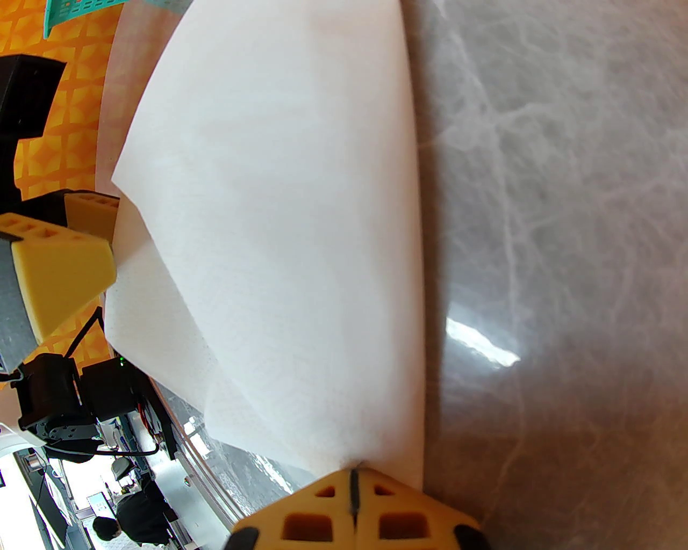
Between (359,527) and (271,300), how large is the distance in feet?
0.202

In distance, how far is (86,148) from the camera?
0.419 metres

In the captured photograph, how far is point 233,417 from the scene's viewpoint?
5.38 inches

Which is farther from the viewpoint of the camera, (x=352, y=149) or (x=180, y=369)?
(x=180, y=369)

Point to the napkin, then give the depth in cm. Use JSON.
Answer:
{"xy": [279, 215], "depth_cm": 8.6}

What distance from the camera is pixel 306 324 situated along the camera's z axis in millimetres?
90

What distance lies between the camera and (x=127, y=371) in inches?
12.52

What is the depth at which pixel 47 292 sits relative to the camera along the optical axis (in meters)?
0.084

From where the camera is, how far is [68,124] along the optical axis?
372 mm

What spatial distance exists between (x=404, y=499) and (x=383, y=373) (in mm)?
30

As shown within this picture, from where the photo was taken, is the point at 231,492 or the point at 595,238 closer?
the point at 595,238

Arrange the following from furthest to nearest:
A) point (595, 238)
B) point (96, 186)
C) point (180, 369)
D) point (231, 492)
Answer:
point (96, 186) > point (231, 492) > point (180, 369) > point (595, 238)

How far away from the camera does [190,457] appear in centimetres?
25.3

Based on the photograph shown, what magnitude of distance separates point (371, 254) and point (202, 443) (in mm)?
199

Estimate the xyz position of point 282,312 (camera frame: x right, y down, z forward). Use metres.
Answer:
(-0.018, 0.004, 0.095)

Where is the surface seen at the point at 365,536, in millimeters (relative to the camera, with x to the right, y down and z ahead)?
(3, 47, 59)

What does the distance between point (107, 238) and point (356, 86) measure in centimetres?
13.6

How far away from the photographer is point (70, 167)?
1.346 feet
